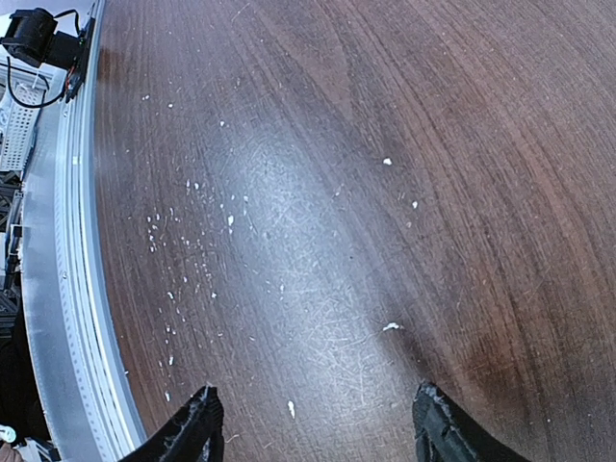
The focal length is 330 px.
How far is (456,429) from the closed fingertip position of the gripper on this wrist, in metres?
0.045

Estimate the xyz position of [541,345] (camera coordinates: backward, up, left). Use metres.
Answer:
(-0.093, -0.042, -0.083)

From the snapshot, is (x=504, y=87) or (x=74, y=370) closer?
(x=504, y=87)

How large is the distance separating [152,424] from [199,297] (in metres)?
0.142

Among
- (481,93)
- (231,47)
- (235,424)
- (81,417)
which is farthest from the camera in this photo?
(81,417)

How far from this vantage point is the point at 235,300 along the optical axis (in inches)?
6.70

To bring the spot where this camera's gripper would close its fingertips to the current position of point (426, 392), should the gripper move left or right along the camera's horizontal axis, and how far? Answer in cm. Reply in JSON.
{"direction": "right", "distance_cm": 3.2}

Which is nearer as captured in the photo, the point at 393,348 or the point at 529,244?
the point at 529,244

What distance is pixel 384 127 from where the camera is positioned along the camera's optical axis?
0.133 meters

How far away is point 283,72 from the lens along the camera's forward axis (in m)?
0.165

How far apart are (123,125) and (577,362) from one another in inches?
14.51

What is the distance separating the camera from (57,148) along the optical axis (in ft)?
1.392

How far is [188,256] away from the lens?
0.195 metres

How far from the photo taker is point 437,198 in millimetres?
119

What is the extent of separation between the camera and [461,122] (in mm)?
115

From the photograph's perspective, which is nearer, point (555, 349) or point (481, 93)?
point (555, 349)

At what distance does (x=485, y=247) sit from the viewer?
0.108m

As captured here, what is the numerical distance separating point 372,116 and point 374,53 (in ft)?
0.111

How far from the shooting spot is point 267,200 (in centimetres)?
16.4

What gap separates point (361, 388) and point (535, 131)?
126mm

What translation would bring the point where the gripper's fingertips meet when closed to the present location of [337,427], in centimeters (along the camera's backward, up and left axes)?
(-4.0, -3.8, -1.0)

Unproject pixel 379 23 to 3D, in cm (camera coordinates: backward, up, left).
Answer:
(-13.7, 10.1, -3.3)

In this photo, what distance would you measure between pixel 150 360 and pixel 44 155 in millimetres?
560

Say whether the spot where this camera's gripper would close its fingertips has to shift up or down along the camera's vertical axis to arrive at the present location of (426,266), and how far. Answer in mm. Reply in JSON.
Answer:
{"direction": "up", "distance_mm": 40}

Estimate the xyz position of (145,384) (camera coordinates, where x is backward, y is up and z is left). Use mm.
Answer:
(-221, -126, 135)

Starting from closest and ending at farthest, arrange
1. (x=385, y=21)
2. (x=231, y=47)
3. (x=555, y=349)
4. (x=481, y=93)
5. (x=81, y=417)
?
(x=555, y=349), (x=481, y=93), (x=385, y=21), (x=231, y=47), (x=81, y=417)

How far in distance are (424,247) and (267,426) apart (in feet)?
0.410
